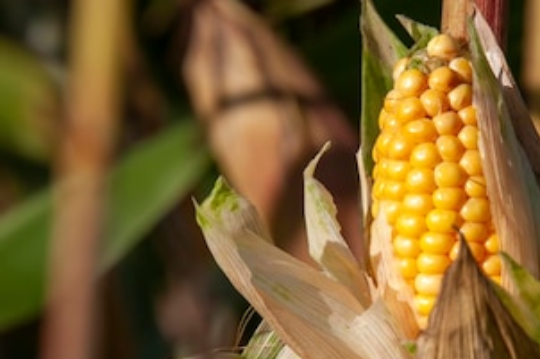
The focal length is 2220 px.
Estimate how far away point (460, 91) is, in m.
0.730
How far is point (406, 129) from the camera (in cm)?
73.0
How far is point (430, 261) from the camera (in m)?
0.728
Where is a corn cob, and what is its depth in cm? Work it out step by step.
Position in the image: (433, 172)
Opposite edges: (426, 322), (430, 43)
Size in pixels = √((430 - 426)² + (322 - 43)²) = 279 px
Actual size ≈ 9.2 cm
Depth = focal length × actual size / size in pixels = 2220 × 9.2 / 279 = 73.2 cm
